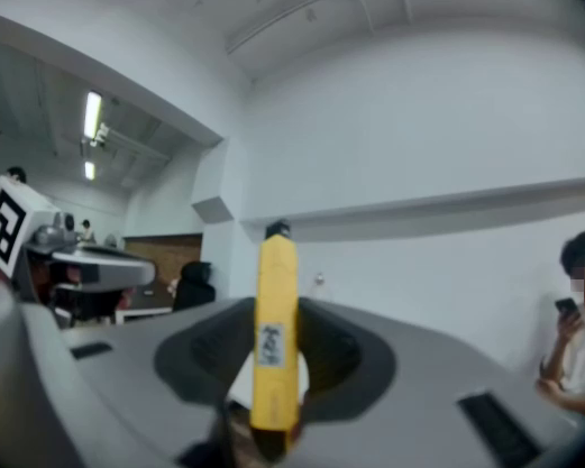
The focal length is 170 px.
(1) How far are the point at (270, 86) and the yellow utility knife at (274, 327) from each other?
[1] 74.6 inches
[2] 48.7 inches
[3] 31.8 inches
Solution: [1] 74.6 inches
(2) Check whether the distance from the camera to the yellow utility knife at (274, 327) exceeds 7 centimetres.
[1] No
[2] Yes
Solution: [2] Yes
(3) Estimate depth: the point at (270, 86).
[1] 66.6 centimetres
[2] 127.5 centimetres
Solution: [2] 127.5 centimetres
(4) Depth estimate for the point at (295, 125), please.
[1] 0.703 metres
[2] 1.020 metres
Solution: [2] 1.020 metres
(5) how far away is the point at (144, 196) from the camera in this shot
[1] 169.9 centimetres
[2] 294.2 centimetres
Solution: [2] 294.2 centimetres
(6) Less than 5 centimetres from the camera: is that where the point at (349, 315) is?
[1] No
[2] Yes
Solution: [1] No
